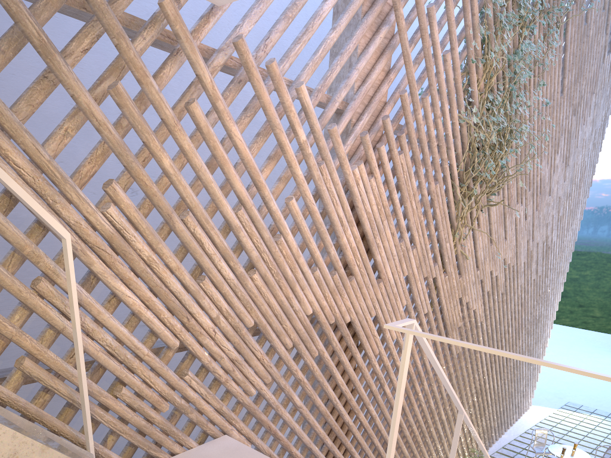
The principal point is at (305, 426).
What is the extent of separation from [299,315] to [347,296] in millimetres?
328

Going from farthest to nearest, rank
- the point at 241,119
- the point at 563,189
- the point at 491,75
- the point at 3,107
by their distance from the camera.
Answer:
the point at 563,189, the point at 491,75, the point at 241,119, the point at 3,107

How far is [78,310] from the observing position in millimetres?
1091

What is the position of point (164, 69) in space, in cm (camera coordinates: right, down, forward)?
(-34, -86, 119)

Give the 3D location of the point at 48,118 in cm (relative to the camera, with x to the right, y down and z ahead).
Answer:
(-124, -149, 238)

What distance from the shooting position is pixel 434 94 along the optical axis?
6.98 feet

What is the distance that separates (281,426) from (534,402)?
5540mm

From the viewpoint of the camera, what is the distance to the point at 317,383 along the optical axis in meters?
2.19

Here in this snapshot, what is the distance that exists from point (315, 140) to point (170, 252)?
716 mm

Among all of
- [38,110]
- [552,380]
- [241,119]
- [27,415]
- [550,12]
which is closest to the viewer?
[27,415]

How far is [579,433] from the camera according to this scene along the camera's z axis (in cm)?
566

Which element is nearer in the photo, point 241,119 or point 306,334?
point 241,119

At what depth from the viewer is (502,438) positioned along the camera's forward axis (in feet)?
17.7

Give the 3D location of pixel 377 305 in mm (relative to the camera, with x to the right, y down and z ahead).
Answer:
(330, -557, 2253)

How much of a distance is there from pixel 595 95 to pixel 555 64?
178 cm

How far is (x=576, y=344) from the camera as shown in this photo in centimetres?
1029

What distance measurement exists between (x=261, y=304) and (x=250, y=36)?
7.95 ft

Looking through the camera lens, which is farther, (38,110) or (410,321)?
(38,110)

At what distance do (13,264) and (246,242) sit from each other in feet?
2.16

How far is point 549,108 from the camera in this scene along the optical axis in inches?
137

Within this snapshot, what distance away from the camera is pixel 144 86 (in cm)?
111

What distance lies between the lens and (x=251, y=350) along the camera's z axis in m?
1.67

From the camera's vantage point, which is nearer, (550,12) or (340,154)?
(340,154)
